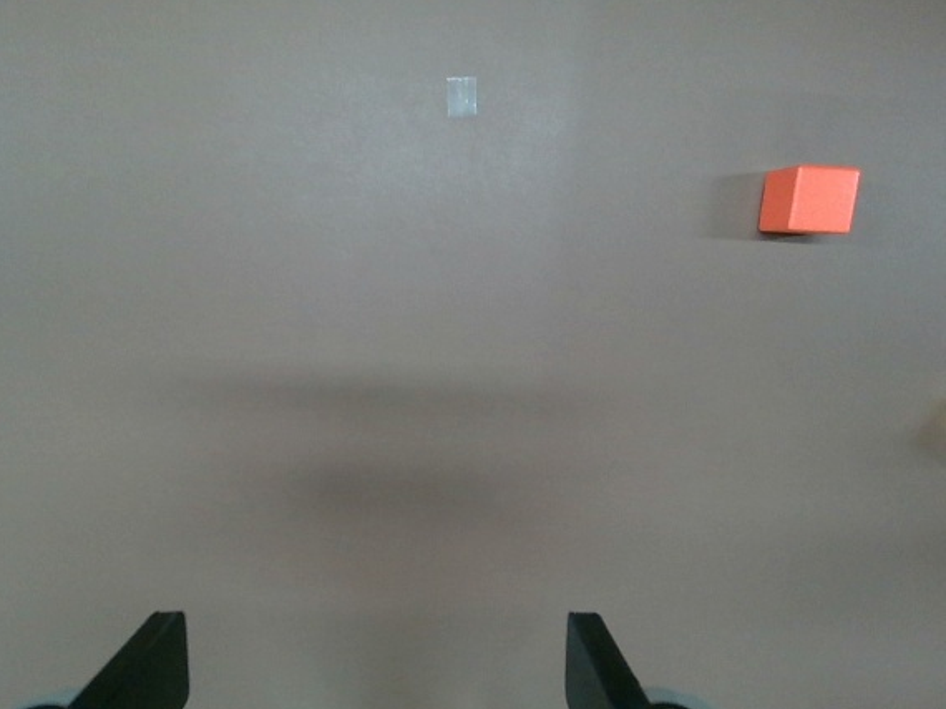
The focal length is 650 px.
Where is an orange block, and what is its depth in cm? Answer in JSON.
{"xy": [807, 200], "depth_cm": 49.6}
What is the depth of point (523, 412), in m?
0.57
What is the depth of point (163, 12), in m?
0.50
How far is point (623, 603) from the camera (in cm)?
61.7
